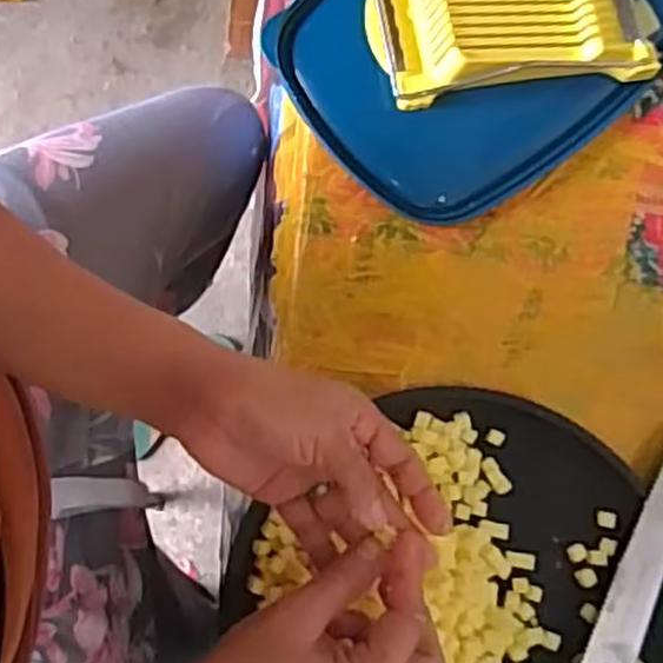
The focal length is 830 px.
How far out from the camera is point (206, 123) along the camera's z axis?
2.130 feet

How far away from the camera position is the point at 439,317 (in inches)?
23.32

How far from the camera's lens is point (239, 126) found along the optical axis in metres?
0.70

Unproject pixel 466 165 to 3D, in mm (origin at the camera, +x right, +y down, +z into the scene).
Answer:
(93, -120, 608)

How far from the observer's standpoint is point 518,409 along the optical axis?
1.902 feet

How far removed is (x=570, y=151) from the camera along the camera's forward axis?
0.63 m

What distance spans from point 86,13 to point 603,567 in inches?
46.72

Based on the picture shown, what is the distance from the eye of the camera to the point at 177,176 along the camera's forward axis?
0.62 m

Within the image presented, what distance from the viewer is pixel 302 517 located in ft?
1.50

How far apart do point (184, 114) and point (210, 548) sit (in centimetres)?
80.5

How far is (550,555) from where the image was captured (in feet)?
1.88

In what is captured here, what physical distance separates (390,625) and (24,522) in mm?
207

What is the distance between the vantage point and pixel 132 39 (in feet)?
4.46

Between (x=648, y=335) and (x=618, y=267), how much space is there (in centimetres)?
5.0

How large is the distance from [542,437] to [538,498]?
4.0 cm

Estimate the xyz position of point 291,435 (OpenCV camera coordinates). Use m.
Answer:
(-0.021, 0.049, 0.403)

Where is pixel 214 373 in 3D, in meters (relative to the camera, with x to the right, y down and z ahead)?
(-0.059, 0.020, 0.407)

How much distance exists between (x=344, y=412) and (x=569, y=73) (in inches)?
13.01
